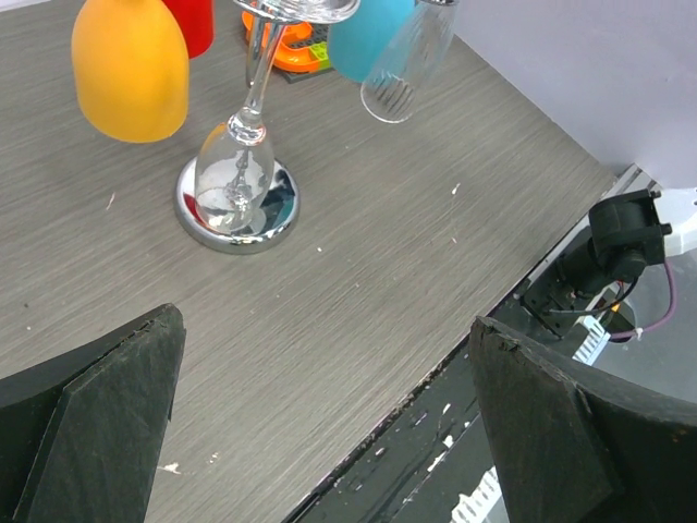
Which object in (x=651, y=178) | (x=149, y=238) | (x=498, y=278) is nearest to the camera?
(x=149, y=238)

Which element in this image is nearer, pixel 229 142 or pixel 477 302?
pixel 229 142

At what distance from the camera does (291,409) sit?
0.466 m

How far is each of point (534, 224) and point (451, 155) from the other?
0.157m

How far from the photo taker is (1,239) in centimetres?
46.5

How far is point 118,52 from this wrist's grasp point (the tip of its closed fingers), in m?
0.253

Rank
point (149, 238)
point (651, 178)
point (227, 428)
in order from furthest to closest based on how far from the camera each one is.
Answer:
1. point (651, 178)
2. point (149, 238)
3. point (227, 428)

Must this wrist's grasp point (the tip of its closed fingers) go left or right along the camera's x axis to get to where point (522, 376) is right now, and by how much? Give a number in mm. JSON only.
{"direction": "right", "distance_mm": 46}

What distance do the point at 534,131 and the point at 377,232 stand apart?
0.378 metres

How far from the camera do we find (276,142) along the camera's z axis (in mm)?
625

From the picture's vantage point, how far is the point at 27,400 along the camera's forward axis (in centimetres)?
7.3

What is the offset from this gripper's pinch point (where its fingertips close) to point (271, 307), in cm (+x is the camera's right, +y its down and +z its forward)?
(-7.7, 3.2, 36.3)

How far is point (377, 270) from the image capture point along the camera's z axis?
57.2 centimetres

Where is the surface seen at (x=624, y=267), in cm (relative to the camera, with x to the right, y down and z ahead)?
(31.3, 0.7, 53.8)

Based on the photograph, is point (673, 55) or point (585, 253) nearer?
point (585, 253)

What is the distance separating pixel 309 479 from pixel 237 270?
0.750ft

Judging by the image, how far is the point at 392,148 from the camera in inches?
26.71

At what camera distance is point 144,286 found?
1.587ft

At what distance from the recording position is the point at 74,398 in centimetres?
8.4

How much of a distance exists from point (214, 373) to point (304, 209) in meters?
0.228

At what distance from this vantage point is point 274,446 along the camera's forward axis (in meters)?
0.445

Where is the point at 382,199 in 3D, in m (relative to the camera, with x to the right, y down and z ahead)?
(0.045, -0.082, 0.627)

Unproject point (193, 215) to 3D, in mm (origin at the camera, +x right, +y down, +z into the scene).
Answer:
(-174, -52, 522)

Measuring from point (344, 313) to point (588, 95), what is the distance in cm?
59.5

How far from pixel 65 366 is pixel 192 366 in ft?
1.271

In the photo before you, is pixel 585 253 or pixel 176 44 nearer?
pixel 176 44

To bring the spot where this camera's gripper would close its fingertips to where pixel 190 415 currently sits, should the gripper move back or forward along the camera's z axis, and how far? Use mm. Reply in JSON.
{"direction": "forward", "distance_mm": 288}
